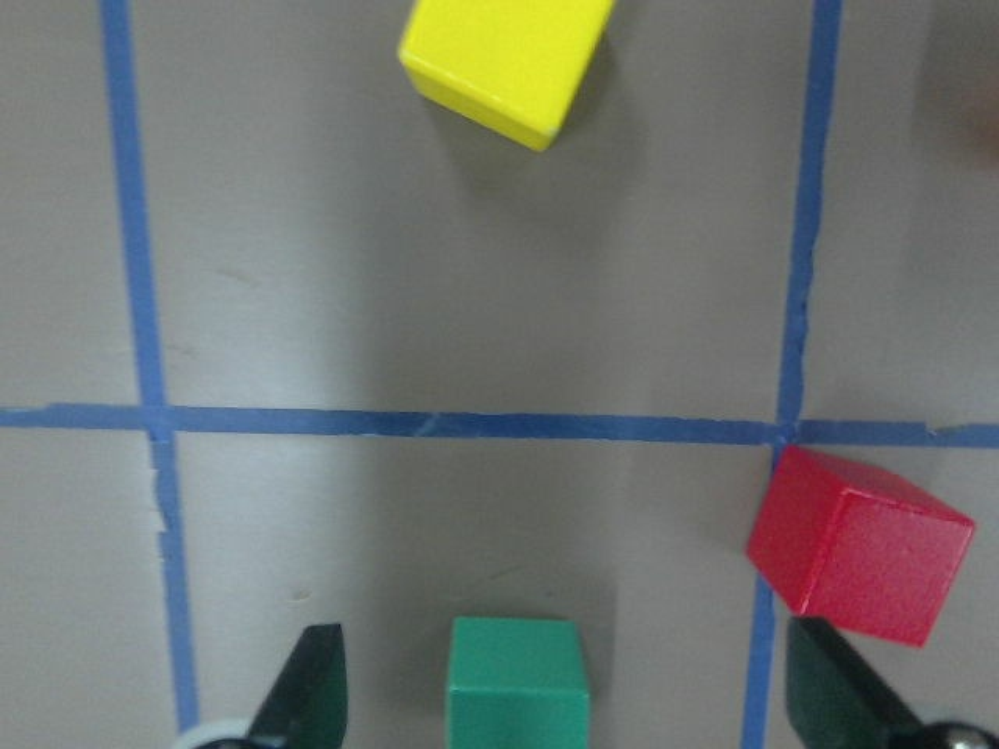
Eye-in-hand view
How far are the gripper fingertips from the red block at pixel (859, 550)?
12.9 cm
